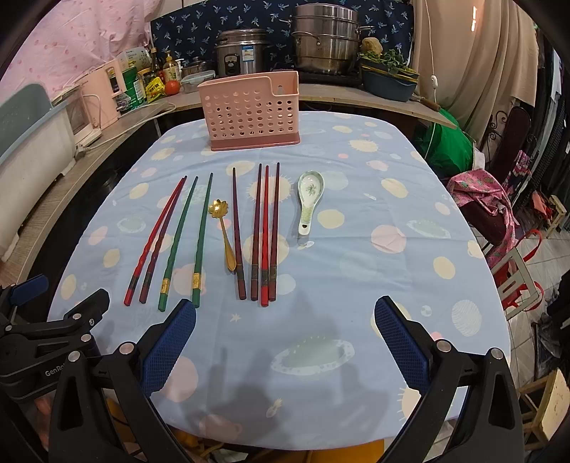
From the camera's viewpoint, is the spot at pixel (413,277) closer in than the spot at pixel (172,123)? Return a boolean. true
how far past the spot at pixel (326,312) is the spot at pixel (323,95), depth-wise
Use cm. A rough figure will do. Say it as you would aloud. thirty-eight centimetres
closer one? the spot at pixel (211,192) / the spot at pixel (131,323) the spot at pixel (131,323)
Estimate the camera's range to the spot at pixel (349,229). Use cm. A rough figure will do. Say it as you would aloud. twenty-seven centimetres
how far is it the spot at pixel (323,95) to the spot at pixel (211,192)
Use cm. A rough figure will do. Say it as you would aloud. fifty-two centimetres
